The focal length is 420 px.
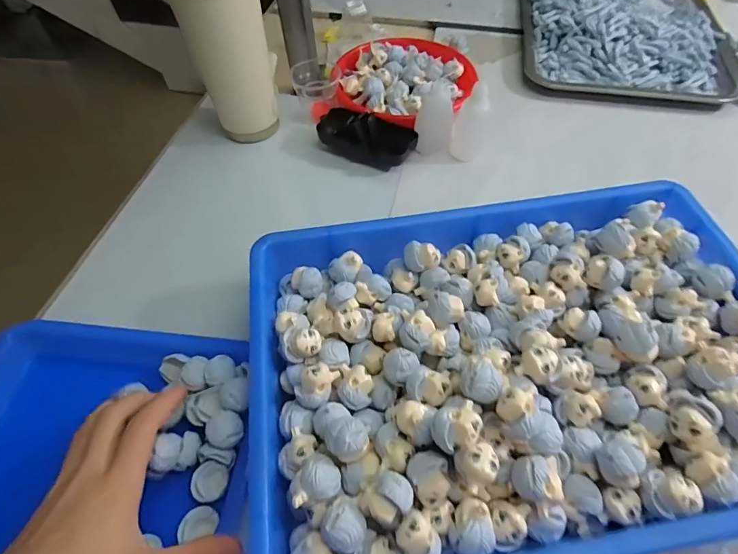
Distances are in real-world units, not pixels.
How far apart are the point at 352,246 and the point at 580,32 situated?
459 millimetres

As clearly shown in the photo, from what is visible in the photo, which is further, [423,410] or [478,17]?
[478,17]

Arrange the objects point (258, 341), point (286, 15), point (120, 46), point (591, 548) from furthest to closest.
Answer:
point (120, 46), point (286, 15), point (258, 341), point (591, 548)

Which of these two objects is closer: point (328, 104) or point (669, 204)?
point (669, 204)

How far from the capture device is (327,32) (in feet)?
2.103

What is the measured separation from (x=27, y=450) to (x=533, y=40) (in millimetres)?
713

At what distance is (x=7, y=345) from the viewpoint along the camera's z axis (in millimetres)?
325

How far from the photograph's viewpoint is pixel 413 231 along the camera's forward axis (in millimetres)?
354

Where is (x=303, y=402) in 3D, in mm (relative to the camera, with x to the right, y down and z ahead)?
(-41, 79, 269)

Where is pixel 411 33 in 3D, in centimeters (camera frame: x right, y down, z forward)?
(6.6, -38.1, 64.2)

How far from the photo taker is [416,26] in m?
0.643

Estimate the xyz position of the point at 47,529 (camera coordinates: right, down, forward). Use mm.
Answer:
(-166, 131, 224)

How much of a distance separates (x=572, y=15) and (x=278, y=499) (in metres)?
0.662

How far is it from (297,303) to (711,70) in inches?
23.88

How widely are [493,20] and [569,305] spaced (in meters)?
0.534

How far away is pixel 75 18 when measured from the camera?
1740 mm

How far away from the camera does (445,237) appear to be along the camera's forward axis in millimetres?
358

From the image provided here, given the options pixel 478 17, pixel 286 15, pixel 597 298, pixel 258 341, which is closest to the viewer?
pixel 258 341

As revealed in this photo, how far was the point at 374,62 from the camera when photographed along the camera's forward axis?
536 mm

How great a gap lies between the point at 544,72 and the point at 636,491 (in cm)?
50.2

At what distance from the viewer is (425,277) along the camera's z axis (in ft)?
1.093

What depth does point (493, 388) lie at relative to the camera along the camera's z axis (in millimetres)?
242
